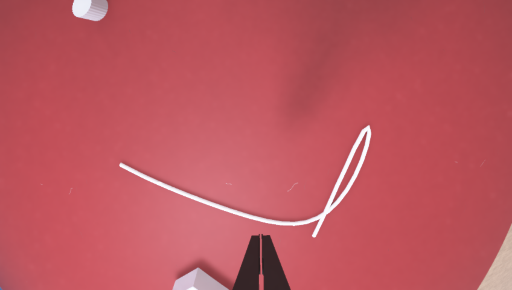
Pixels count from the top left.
TCP vertical move in camera frame for the cap = up
required lateral move for the cap = left
the spot at pixel [78, 53] from gripper fingertips = 231 millimeters
fingertip distance (the spot at pixel [398, 74]) = 179 millimeters
fingertip-to-spot at pixel [484, 100] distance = 283 millimeters
the cap depth (from camera) = 146 millimeters
